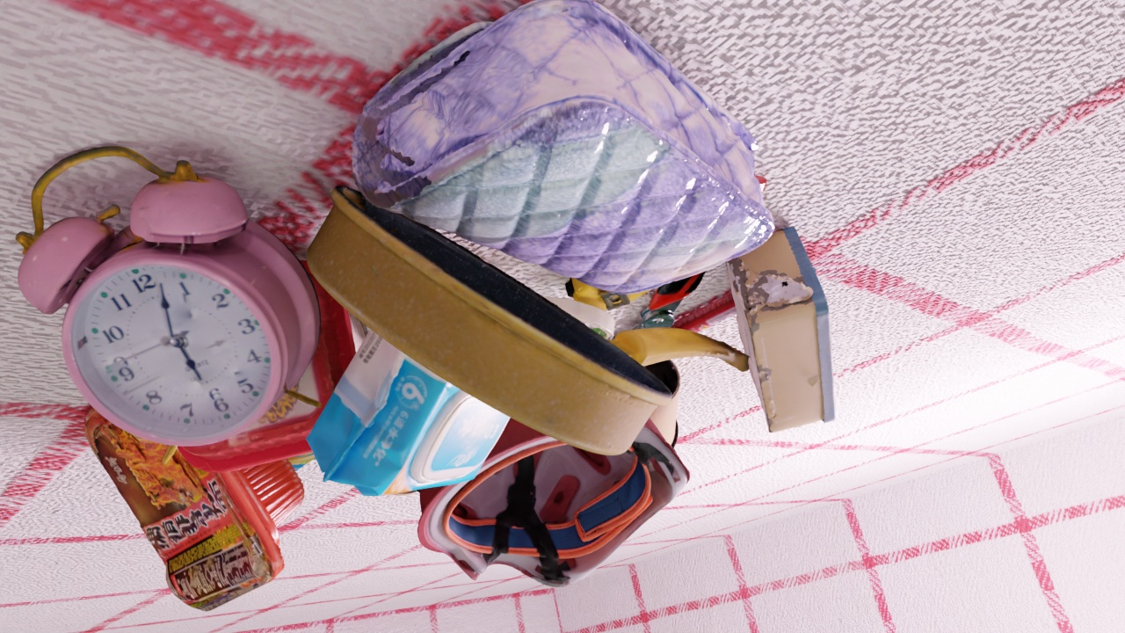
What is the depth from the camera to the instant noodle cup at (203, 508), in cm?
62.0
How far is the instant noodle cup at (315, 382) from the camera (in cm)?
52.3
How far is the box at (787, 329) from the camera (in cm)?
63.3
